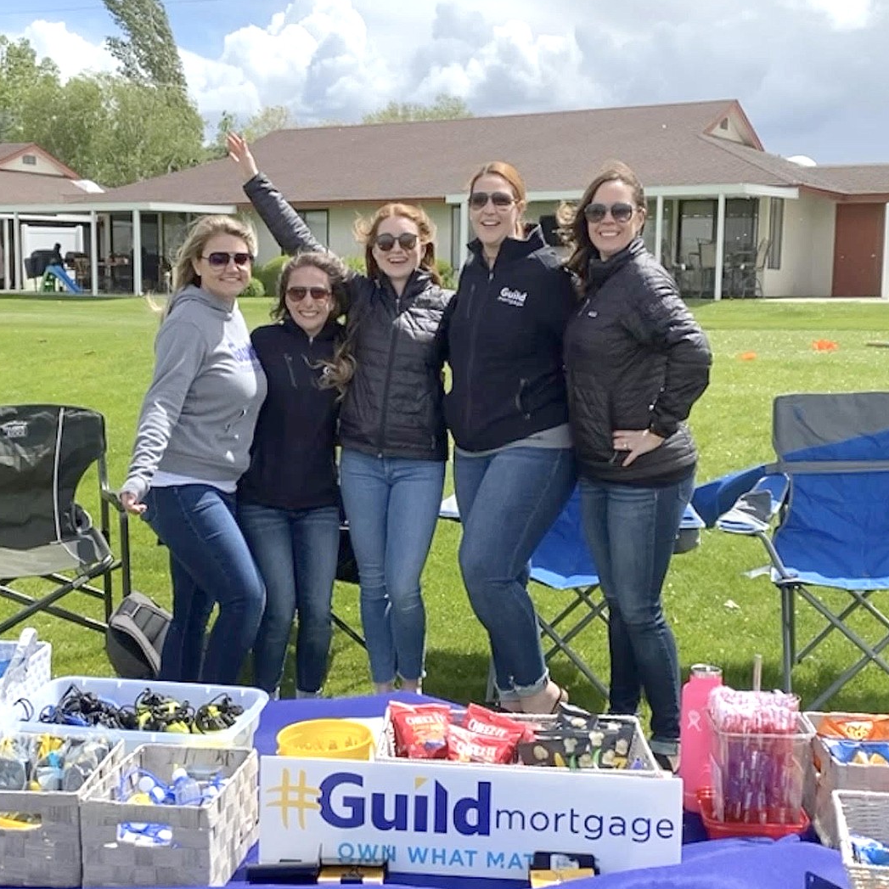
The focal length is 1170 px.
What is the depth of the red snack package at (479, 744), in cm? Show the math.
Opposite edges: (447, 743), (515, 750)
Physical span ≈ 11.2 cm
Span in the image = √((515 − 447)² + (750 − 743)²) = 68 px
Depth = focal length × physical span ÷ span in the image = 1170 × 11.2 ÷ 68 = 192.7 cm
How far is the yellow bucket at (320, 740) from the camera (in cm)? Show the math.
Opposite edges: (276, 737), (375, 741)
Physical span ≈ 16.8 cm
Span in the image = √((375 − 276)² + (741 − 737)²) = 99 px
Depth = focal length × physical span ÷ span in the image = 1170 × 16.8 ÷ 99 = 198.5 cm
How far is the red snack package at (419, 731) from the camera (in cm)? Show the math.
Opposite edges: (388, 720), (450, 720)
Physical span ≈ 10.3 cm
Span in the image = 450 − 388 = 62 px
Depth = focal length × physical span ÷ span in the image = 1170 × 10.3 ÷ 62 = 194.4 cm
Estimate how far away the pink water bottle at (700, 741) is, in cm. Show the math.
Opposite edges: (705, 665), (692, 814)
Physical span ≈ 26.3 cm
Span in the image = √((705 − 692)² + (814 − 665)²) = 150 px
Depth = focal length × physical span ÷ span in the image = 1170 × 26.3 ÷ 150 = 205.1 cm
